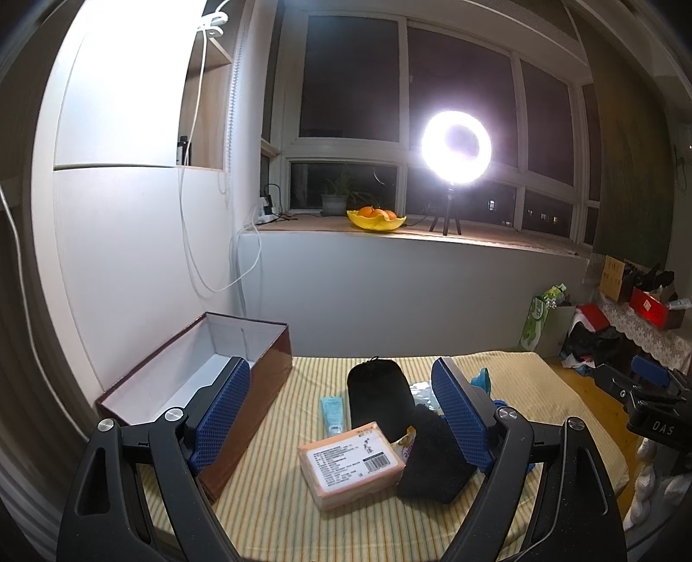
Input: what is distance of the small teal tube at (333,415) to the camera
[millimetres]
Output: about 367 mm
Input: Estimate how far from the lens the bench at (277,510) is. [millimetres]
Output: about 223 mm
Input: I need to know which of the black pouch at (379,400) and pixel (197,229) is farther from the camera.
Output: pixel (197,229)
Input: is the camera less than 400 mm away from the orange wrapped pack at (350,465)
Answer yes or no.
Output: yes
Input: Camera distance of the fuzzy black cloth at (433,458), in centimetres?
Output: about 24.5 cm
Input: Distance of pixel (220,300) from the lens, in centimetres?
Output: about 70.2 cm
